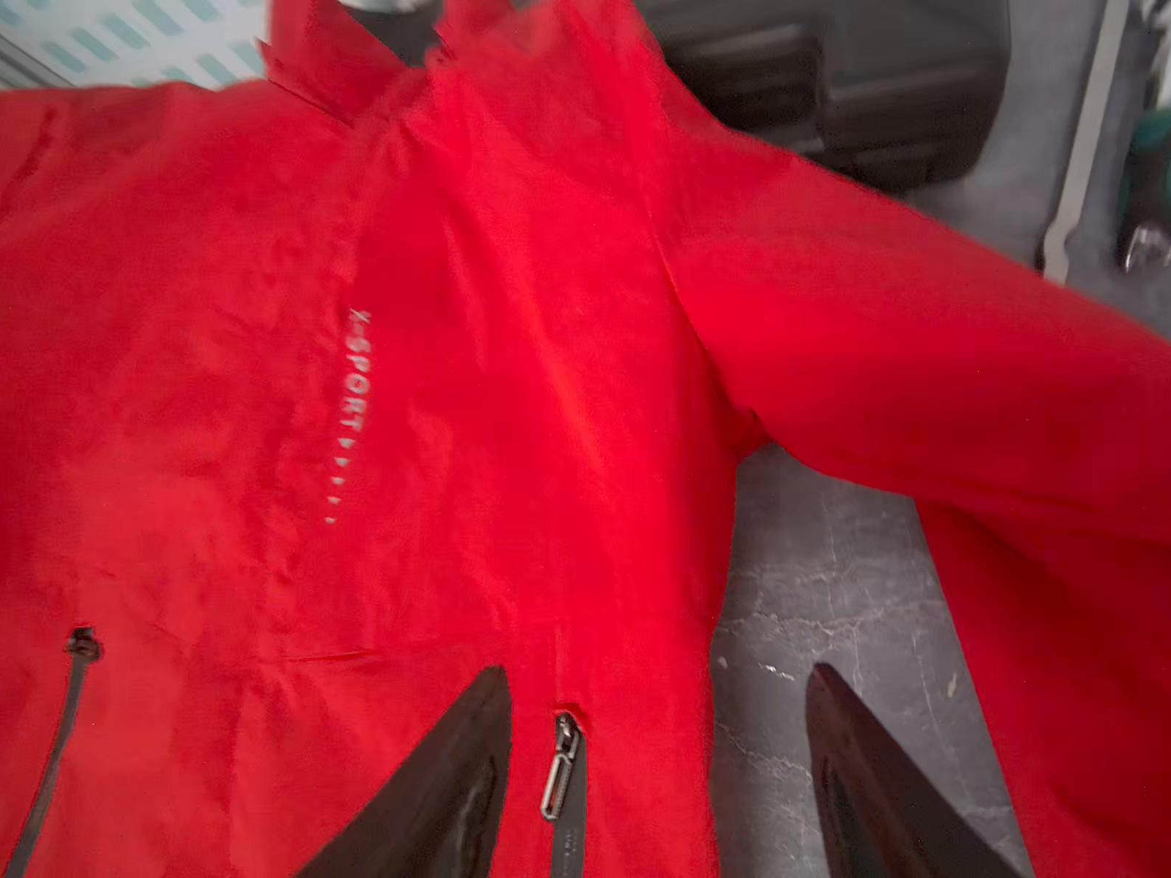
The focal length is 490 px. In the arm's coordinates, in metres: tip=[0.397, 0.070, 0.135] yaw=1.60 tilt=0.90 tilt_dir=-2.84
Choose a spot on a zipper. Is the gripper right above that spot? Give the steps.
Zipper: pixel (82, 647)
Going straight down, the gripper lands at: (759, 672)
Offset right in the picture ≈ -0.370 m
Offset up in the picture ≈ 0.007 m
Picture right, in the arm's axes = (cos(yaw), sin(yaw)) = (cos(1.60), sin(1.60)) = (-0.029, 1.000)
Picture up, in the arm's axes = (-sin(yaw), cos(yaw)) = (-1.000, -0.029)
Move = offset right × picture right + offset up × picture up = -0.370 × (-0.029, 1.000) + 0.007 × (-1.000, -0.029) = (0.004, -0.370) m
New position = tip + move = (0.397, 0.070) + (0.004, -0.370) = (0.401, -0.300) m
Distance to move = √(0.004² + (-0.370)²) = 0.370 m
Lined up (within 0.02 m)? 0.370 ≥ 0.02, so no
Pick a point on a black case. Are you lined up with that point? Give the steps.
Black case: pixel (868, 83)
Going straight down, the gripper lands at: (759, 672)
Offset right in the picture ≈ 0.070 m
Offset up in the picture ≈ 0.213 m
Picture right, in the arm's axes = (cos(yaw), sin(yaw)) = (cos(1.60), sin(1.60)) = (-0.029, 1.000)
Picture up, in the arm's axes = (-sin(yaw), cos(yaw)) = (-1.000, -0.029)
Move = offset right × picture right + offset up × picture up = 0.070 × (-0.029, 1.000) + 0.213 × (-1.000, -0.029) = (-0.215, 0.064) m
New position = tip + move = (0.397, 0.070) + (-0.215, 0.064) = (0.182, 0.134) m
Distance to move = √((-0.215)² + 0.064²) = 0.224 m
Lined up (within 0.02 m)? 0.224 ≥ 0.02, so no
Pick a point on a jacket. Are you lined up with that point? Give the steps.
Jacket: pixel (394, 334)
Going straight down, the gripper lands at: (759, 672)
Offset right in the picture ≈ -0.160 m
Offset up in the picture ≈ 0.144 m
Picture right, in the arm's axes = (cos(yaw), sin(yaw)) = (cos(1.60), sin(1.60)) = (-0.029, 1.000)
Picture up, in the arm's axes = (-sin(yaw), cos(yaw)) = (-1.000, -0.029)
Move = offset right × picture right + offset up × picture up = -0.160 × (-0.029, 1.000) + 0.144 × (-1.000, -0.029) = (-0.139, -0.164) m
New position = tip + move = (0.397, 0.070) + (-0.139, -0.164) = (0.258, -0.094) m
Distance to move = √((-0.139)² + (-0.164)²) = 0.215 m
Lined up (within 0.02 m)? 0.215 ≥ 0.02, so no
